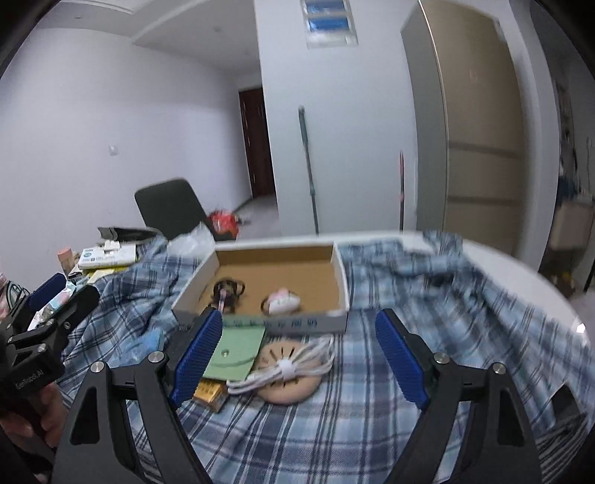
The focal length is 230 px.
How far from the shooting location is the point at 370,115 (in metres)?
1.171

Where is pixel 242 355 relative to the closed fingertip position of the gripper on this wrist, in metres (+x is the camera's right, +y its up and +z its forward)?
(-0.058, -0.077, 0.090)

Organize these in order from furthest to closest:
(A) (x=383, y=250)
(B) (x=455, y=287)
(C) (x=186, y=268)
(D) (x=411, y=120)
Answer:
(D) (x=411, y=120), (A) (x=383, y=250), (C) (x=186, y=268), (B) (x=455, y=287)

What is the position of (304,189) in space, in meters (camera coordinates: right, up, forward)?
(0.052, 0.382, 1.450)

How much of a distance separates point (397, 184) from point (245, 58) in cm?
304.9

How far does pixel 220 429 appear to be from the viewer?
0.531 feet

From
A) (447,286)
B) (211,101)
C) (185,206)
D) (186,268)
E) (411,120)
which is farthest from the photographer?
(211,101)

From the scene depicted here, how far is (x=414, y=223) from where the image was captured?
55.40 inches

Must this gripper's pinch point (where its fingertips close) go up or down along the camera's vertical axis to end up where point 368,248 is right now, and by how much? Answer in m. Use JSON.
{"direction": "up", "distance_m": 0.037}

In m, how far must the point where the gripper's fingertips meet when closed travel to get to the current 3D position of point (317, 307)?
0.201

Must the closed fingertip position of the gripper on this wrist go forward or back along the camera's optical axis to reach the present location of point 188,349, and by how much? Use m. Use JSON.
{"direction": "back", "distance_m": 0.053}

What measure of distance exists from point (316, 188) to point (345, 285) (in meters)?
1.213

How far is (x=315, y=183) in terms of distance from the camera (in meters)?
1.417

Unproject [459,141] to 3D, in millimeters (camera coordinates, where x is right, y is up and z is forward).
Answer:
(715, 468, 730)

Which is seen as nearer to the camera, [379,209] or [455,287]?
[455,287]

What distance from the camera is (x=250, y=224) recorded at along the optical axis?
119.64 inches

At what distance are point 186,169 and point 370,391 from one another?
9.002ft

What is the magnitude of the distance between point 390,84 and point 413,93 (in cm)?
15.2

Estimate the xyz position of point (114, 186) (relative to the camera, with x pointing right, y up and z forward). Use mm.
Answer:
(-1455, 495, 1349)

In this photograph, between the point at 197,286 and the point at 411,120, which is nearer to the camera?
the point at 197,286

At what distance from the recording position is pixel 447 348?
21.4 centimetres

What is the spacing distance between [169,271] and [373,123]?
1342 mm

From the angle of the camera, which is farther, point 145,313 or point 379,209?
point 379,209

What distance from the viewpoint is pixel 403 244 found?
18.99 inches

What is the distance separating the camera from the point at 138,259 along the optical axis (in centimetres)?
49.0

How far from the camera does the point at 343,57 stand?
102.1cm

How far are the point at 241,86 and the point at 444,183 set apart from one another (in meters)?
4.039
